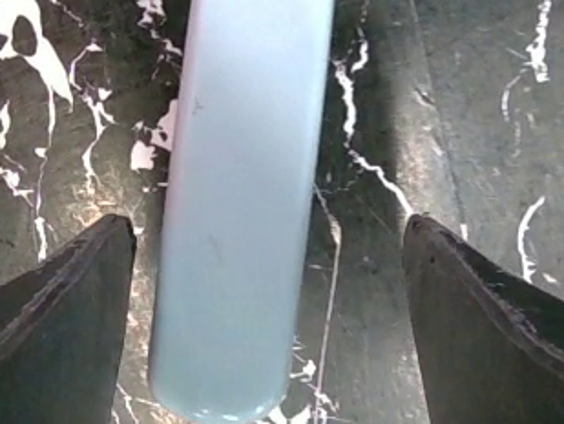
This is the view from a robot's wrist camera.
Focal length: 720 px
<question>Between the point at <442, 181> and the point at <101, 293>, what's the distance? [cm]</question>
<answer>9.6 cm.</answer>
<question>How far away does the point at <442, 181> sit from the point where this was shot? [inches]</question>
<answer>7.3 in.</answer>
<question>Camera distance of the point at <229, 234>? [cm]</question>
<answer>13.6 cm.</answer>
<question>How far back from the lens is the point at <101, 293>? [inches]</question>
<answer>5.0 in.</answer>
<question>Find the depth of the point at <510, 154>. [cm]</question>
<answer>18.4 cm.</answer>
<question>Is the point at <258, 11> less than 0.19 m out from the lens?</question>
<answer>Yes.</answer>
